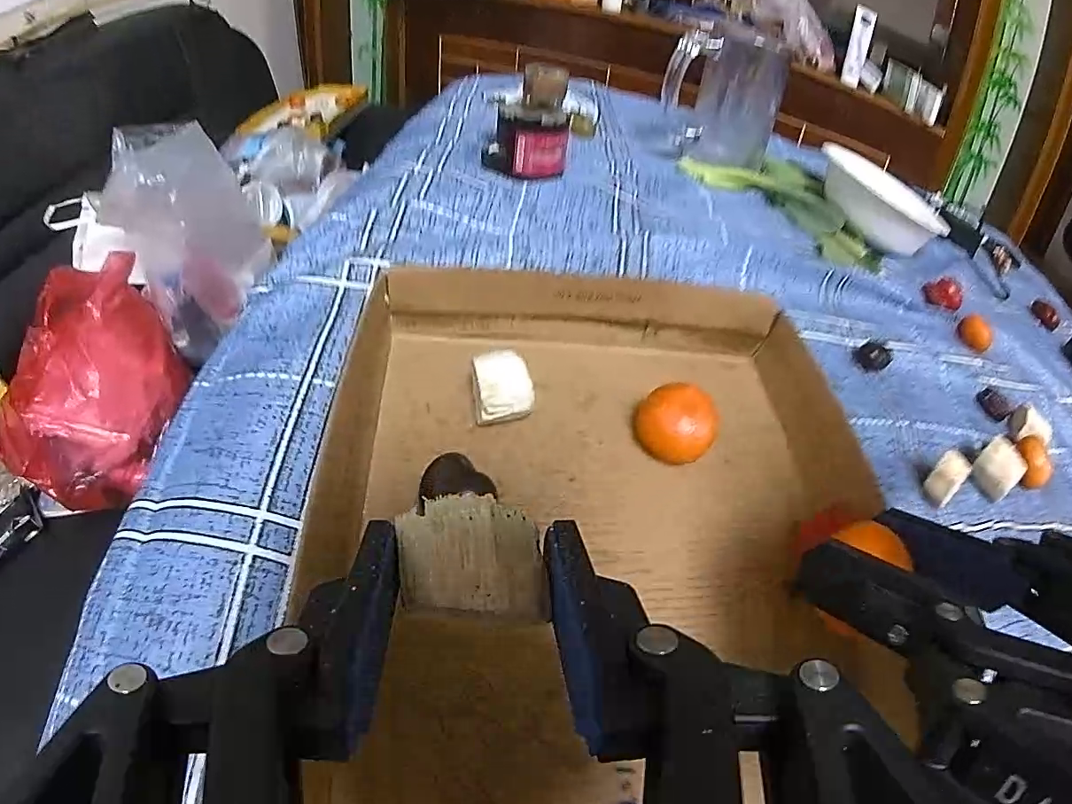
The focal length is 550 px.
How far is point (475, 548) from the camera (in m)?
0.10
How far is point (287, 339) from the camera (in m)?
0.25
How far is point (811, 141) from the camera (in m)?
0.81
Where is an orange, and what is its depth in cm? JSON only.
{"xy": [674, 423], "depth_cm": 20.5}
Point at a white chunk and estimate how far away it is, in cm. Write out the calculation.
Position in the image: (501, 375)
Opposite edges: (500, 350), (506, 420)
Size in the image = √((506 − 500)² + (420 − 350)²) = 70 px
True size ≈ 2.8 cm
Depth = focal length × true size / size in the image = 550 × 2.8 / 70 = 22.0 cm
